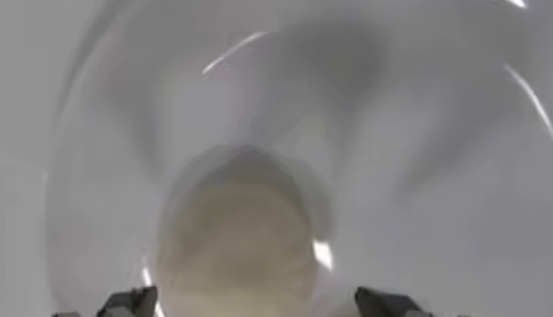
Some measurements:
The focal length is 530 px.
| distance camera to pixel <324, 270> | 11.2 inches. |
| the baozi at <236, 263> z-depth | 11.0 inches. |
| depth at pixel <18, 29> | 10.6 inches. |
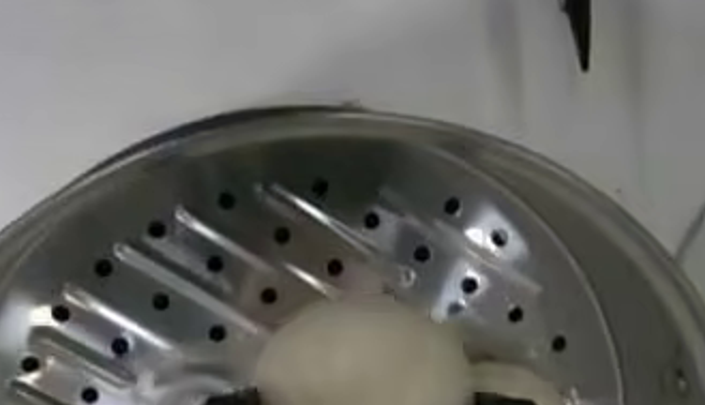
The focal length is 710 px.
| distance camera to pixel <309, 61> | 16.6 inches. |
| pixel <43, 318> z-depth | 10.0 inches. |
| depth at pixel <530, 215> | 11.2 inches. |
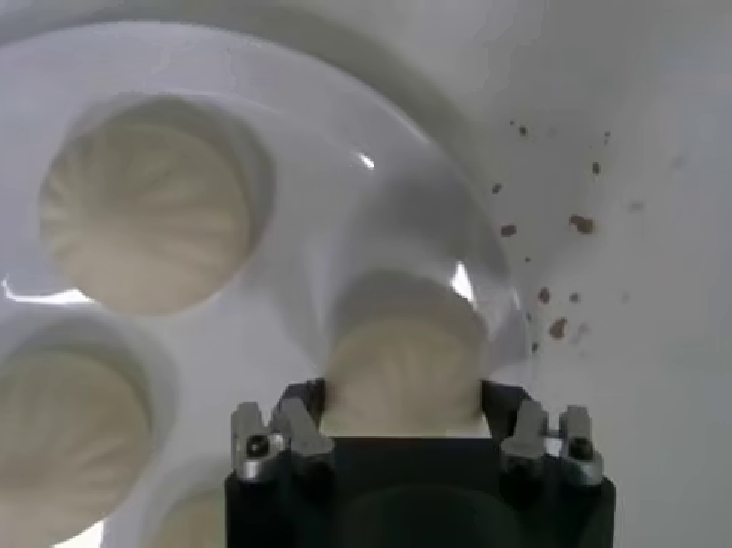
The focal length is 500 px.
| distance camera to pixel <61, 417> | 8.1 inches. |
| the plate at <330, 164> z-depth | 8.5 inches. |
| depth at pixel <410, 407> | 8.3 inches. |
